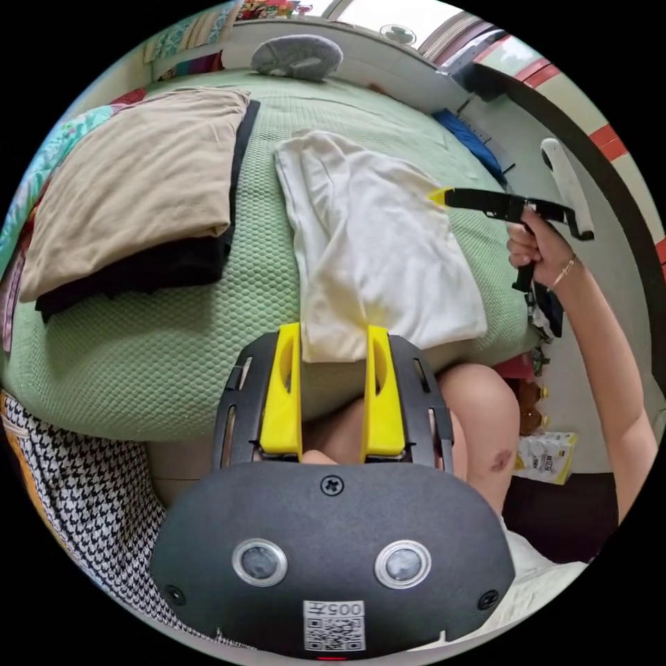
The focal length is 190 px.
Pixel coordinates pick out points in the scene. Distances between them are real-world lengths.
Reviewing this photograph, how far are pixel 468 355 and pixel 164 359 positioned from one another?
1.360ft

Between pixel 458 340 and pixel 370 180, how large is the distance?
0.30m

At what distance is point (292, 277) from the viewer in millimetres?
199

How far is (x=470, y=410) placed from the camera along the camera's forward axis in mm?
209

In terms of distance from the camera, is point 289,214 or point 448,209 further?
point 448,209

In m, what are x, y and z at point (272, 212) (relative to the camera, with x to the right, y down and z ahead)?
(-0.079, -0.154, 0.204)

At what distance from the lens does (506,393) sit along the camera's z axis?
0.711 ft

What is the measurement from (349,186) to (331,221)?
3.83 inches

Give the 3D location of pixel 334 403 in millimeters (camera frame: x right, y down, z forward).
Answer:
(-2, 75, 214)

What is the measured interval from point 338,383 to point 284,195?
0.24m

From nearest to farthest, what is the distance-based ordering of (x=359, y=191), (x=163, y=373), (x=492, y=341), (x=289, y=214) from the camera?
(x=163, y=373), (x=289, y=214), (x=359, y=191), (x=492, y=341)

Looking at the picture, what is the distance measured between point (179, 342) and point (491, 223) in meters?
0.69

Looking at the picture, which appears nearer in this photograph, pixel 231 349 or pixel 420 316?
pixel 231 349

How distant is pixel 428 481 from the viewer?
46mm

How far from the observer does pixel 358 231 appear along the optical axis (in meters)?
0.23

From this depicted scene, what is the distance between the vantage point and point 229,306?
0.582 ft

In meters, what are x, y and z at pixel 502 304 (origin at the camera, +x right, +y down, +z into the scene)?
(0.343, -0.069, 0.311)

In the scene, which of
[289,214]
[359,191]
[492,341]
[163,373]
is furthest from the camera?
[492,341]

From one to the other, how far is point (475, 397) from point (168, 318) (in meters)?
0.38

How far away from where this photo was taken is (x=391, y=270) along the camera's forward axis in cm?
23.1

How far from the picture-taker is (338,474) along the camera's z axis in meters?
0.05

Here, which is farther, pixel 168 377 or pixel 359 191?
pixel 359 191

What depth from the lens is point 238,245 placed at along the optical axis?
0.608 feet
